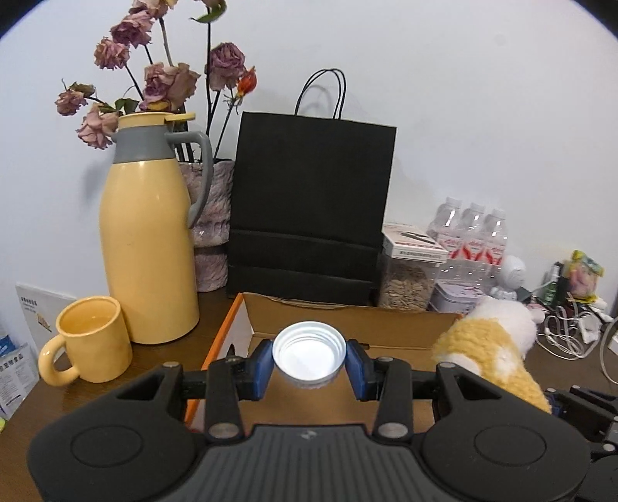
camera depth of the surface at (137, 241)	29.9 centimetres
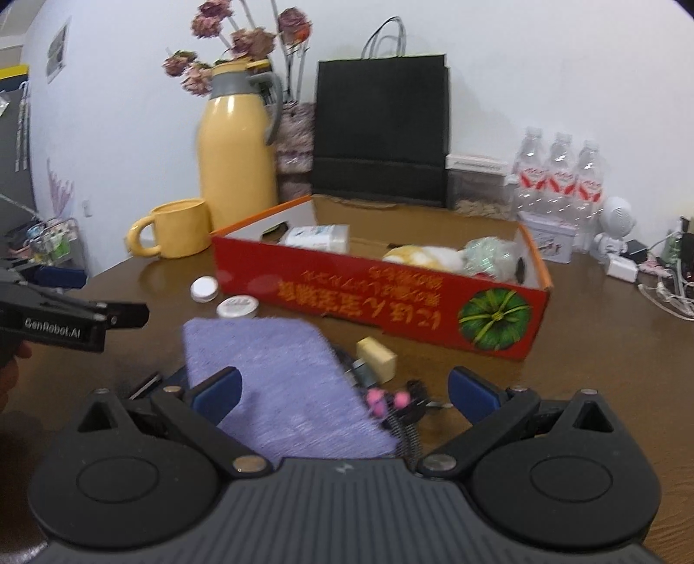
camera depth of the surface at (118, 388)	20.4 centimetres
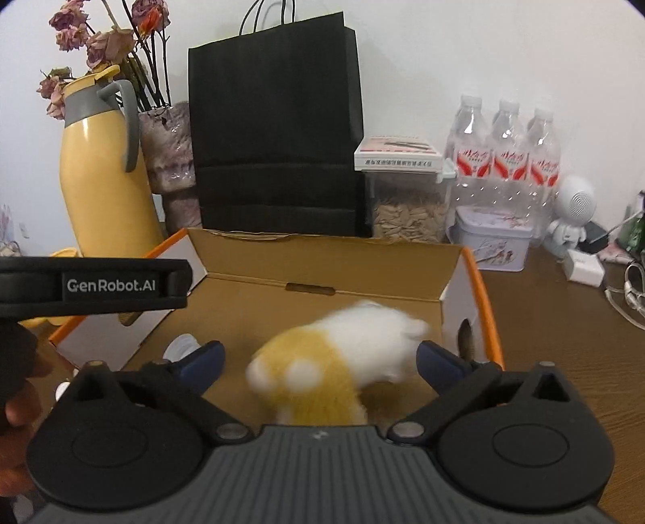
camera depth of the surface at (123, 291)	10.3 centimetres
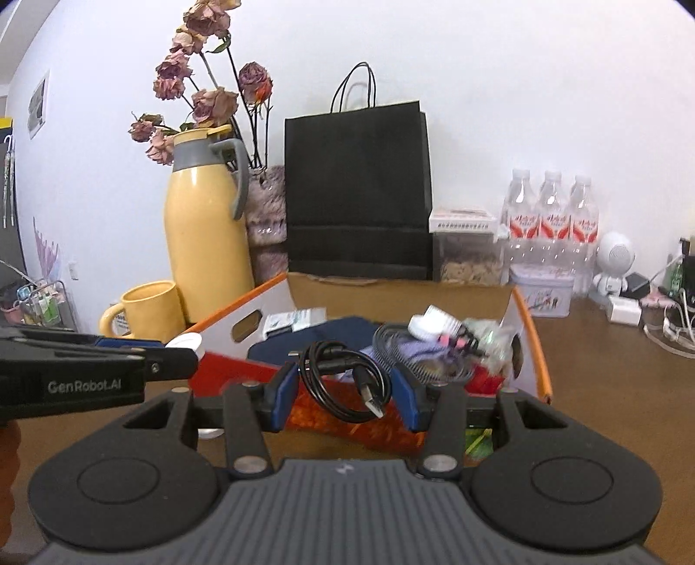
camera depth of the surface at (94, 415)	26.1 centimetres
